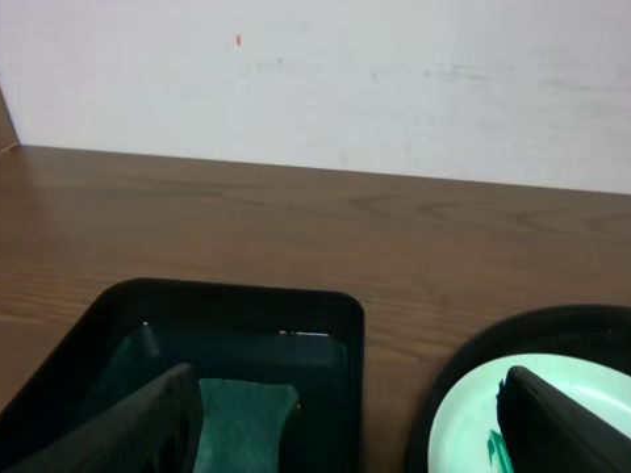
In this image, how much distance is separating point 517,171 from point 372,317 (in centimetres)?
35.6

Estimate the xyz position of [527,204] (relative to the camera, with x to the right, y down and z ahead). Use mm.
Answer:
(275, -42, 530)

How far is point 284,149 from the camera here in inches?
24.09

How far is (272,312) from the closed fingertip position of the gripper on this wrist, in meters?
0.237

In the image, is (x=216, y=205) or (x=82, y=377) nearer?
(x=82, y=377)

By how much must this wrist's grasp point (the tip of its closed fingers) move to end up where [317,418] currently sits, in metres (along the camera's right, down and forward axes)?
(-0.006, 0.082, 0.176)

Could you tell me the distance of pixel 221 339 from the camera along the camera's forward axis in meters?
0.330

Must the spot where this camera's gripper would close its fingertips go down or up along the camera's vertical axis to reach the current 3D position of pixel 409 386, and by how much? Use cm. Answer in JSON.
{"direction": "down", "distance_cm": 7.2}

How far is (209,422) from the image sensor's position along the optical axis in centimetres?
23.8

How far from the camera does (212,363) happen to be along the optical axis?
31.1 cm

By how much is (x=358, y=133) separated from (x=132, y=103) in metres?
0.318

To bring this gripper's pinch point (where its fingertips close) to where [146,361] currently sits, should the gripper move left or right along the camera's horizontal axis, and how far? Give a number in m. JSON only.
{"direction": "left", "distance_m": 0.127}

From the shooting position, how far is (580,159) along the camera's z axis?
0.550m

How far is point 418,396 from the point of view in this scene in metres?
0.289

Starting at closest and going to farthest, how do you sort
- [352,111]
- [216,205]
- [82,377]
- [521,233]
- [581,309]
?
[82,377], [581,309], [521,233], [216,205], [352,111]

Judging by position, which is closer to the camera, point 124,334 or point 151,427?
point 151,427

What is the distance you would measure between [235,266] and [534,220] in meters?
0.354

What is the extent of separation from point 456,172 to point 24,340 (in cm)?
51.6

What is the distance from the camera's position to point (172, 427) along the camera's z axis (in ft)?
0.278

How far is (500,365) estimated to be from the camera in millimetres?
277

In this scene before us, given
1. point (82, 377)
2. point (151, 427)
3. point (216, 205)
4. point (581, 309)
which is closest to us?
point (151, 427)

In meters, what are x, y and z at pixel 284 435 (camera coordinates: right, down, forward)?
(-0.017, 0.112, 0.242)

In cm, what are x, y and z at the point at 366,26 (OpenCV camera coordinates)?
(6.2, -25.5, 51.5)

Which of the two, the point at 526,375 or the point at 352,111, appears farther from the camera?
the point at 352,111

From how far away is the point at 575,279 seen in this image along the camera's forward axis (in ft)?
1.310

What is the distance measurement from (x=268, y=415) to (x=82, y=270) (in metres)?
0.264

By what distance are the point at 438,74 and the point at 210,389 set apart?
17.95 inches
